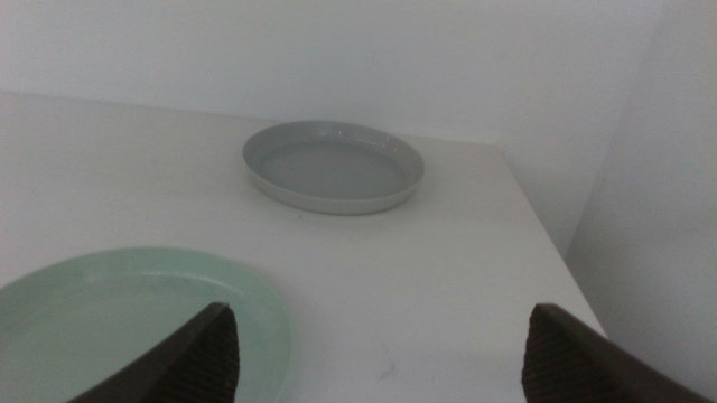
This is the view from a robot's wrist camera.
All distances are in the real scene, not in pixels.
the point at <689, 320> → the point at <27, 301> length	560mm
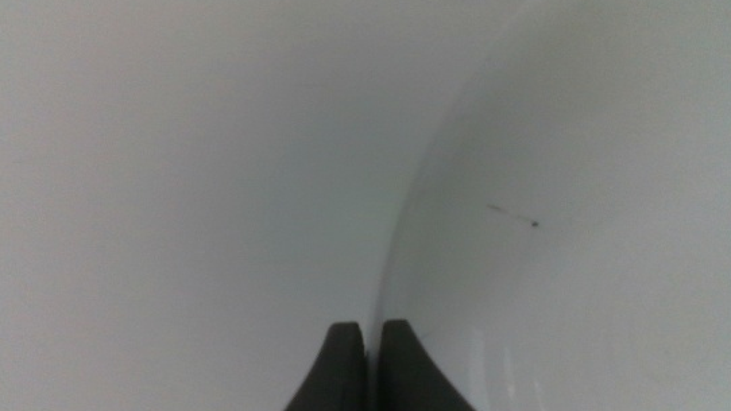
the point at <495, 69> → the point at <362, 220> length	88mm
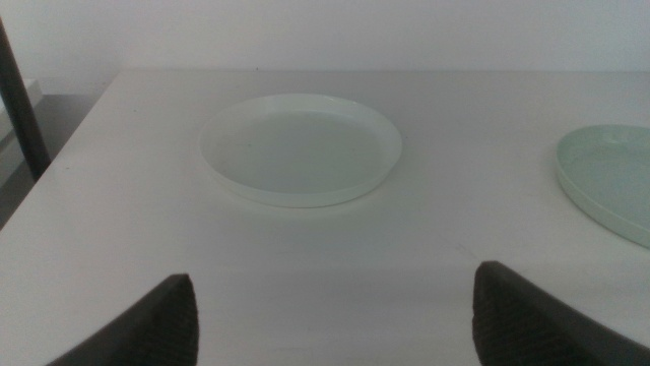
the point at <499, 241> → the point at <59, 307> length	299mm
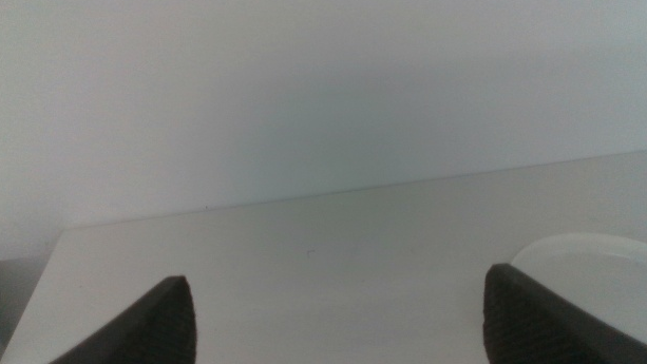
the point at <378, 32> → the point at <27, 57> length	390mm
